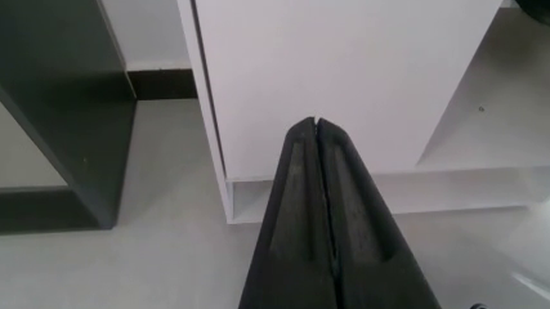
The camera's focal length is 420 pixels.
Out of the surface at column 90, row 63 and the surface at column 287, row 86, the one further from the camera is the surface at column 90, row 63.
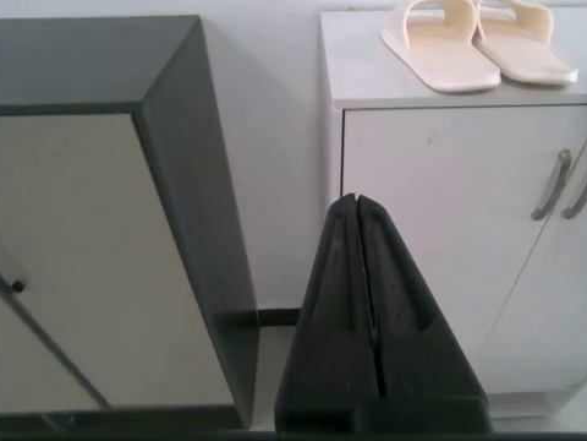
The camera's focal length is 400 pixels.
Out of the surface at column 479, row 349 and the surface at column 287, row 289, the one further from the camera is the surface at column 287, row 289.
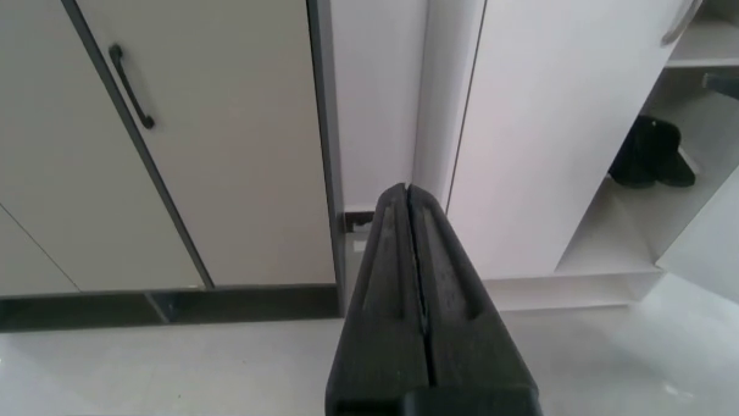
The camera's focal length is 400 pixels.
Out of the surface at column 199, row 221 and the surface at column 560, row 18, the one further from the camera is the surface at column 199, row 221.
